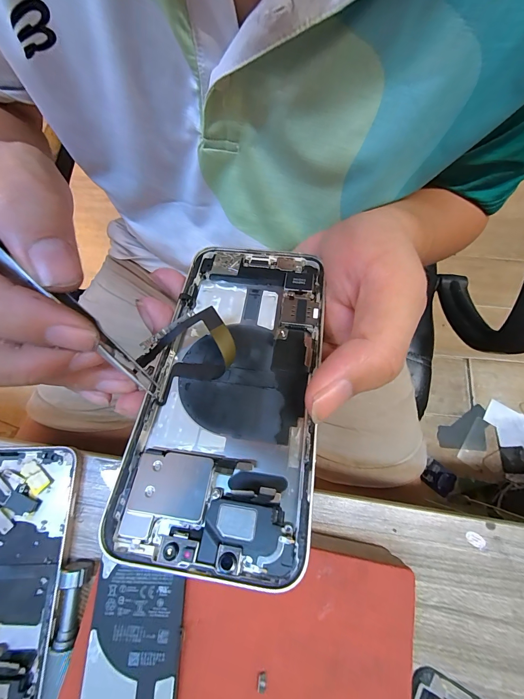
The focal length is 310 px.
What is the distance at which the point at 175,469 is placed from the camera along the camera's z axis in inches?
4.56

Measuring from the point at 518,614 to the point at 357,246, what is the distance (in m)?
0.23

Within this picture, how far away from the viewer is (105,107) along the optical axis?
0.22 metres

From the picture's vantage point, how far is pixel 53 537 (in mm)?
198

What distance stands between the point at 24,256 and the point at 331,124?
0.633 ft

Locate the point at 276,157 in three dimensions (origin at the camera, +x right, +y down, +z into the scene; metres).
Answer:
(0.010, -0.139, 0.225)

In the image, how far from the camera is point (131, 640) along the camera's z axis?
14.7 cm

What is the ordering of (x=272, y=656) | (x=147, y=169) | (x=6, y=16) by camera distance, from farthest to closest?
(x=147, y=169) > (x=6, y=16) > (x=272, y=656)

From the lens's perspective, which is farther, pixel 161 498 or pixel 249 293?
pixel 249 293

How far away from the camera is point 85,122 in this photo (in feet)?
0.77

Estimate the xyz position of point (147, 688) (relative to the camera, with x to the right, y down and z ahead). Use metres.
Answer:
(-0.052, 0.154, 0.141)

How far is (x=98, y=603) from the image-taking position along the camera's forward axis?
0.499 ft

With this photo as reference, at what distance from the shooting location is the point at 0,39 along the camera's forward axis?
189mm

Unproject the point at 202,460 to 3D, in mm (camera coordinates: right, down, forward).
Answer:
(-23, 42, 118)

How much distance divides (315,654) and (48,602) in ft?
0.52

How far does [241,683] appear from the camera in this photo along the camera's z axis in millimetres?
145

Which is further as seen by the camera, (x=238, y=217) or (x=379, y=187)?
(x=238, y=217)

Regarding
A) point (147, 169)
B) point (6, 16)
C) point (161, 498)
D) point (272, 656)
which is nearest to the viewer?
point (161, 498)

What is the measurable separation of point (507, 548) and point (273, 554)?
7.17 inches

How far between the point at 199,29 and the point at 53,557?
1.050 feet

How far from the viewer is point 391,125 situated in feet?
0.64

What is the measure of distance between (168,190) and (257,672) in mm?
332
